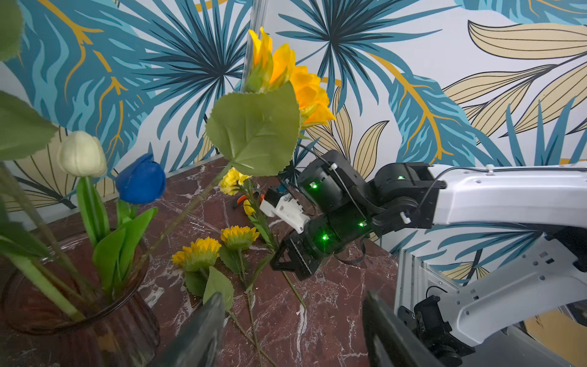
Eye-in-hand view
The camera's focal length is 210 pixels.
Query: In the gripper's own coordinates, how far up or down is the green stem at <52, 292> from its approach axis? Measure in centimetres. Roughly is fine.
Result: down 8 cm
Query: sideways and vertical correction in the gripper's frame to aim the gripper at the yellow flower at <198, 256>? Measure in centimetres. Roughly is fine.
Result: left 19 cm; down 22 cm
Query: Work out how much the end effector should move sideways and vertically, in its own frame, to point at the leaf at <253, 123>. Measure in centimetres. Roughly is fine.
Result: left 3 cm; up 6 cm
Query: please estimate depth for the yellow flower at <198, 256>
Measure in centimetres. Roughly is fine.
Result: about 41 cm
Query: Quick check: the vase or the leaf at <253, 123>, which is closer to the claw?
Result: the leaf
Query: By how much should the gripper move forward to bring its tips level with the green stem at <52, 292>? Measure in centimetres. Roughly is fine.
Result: about 6 cm
